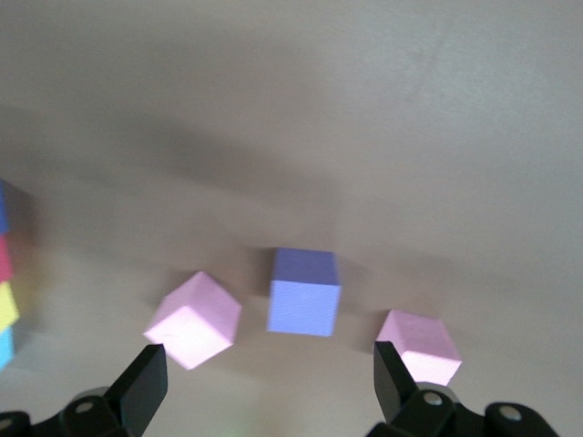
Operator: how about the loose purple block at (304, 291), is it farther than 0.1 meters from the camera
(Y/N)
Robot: Y
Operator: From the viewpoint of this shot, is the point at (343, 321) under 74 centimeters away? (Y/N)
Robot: Y
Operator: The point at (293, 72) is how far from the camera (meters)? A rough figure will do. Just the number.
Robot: 0.29
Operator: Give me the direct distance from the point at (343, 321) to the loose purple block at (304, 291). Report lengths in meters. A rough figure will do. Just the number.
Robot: 0.11
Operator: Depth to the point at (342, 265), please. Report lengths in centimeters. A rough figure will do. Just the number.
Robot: 38
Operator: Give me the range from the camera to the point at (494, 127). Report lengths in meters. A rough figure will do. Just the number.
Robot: 0.31
